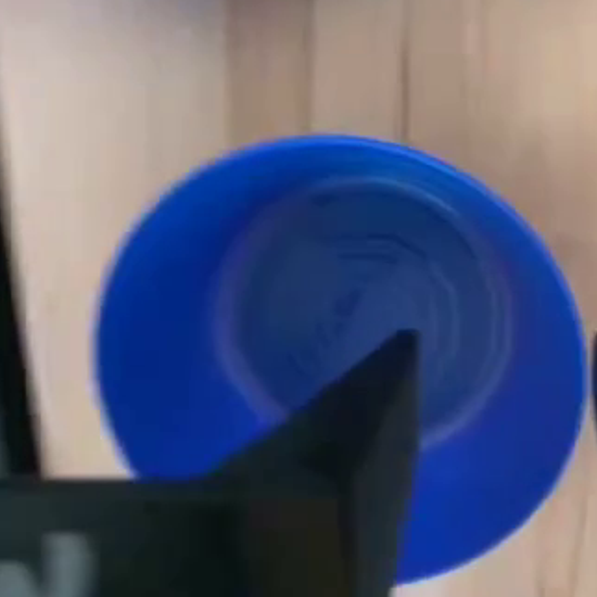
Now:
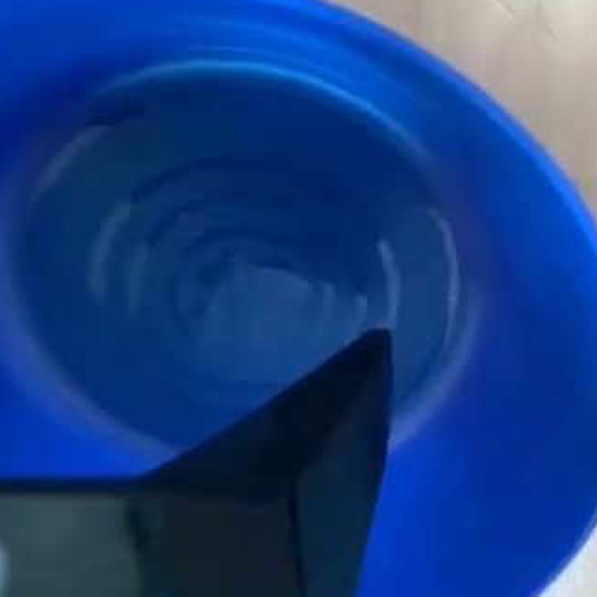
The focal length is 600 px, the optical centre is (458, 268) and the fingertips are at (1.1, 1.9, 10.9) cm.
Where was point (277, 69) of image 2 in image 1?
[390, 181]
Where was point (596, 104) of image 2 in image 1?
[581, 196]
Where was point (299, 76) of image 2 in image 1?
[402, 185]
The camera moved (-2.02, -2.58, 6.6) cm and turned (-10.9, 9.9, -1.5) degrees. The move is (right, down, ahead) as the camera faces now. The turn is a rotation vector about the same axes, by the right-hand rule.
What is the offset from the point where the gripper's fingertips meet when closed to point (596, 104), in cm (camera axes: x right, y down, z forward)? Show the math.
In image 1: (581, 196)
Lens distortion: small
Corrected for the turn = (581, 196) rotated by (10.9, -9.9, 1.5) degrees = (482, 81)
Disparity in x = 482 - 596 = -114 px
Pixels from centre = 482 - 458 = 24 px
Depth = (focal length * move right - pixels from centre * move ahead) / disparity = (600 * (-2.02) - 24 * 6.6) / (-114) = (-1212 - 158.4) / (-114) = -1370.4 / (-114) = 12.0 cm
Right of the camera = (x - centre x) * depth / focal length = (596 - 458) * 12.0 / 600 = 2.8 cm
Down from the camera = (y - centre y) * depth / focal length = (104 - 268) * 12.0 / 600 = -3.3 cm
Offset = (right, down, depth) - fingertips = (2.8, -3.3, 12.0) - (1.1, 1.9, 10.9) = (1.7, -5.2, 1.1) cm
Would the fingertips close on that exact spot? no
